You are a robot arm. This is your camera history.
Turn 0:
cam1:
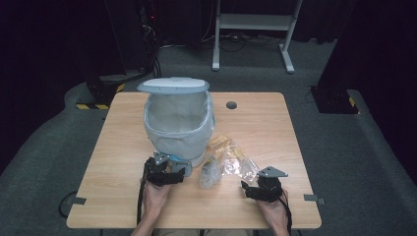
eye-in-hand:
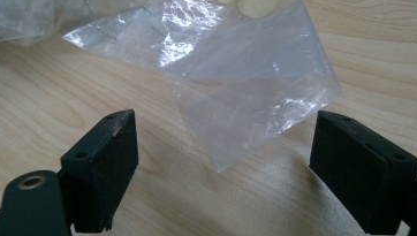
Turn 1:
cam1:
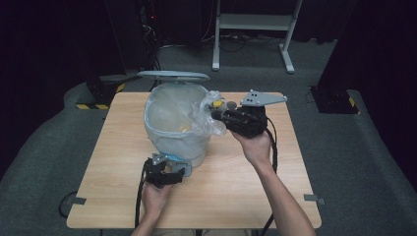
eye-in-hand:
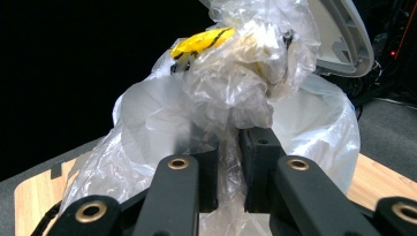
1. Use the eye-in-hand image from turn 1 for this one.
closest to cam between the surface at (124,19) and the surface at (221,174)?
The surface at (221,174).
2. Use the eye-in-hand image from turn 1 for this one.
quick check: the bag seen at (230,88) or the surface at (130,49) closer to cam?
The bag seen at (230,88).
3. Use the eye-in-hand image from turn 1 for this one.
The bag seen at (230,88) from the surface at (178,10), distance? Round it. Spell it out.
One hundred twenty-four centimetres.
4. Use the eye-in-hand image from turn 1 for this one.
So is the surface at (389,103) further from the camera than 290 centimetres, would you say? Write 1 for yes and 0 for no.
0
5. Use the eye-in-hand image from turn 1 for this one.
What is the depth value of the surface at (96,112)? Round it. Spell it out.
One hundred twenty-seven centimetres.
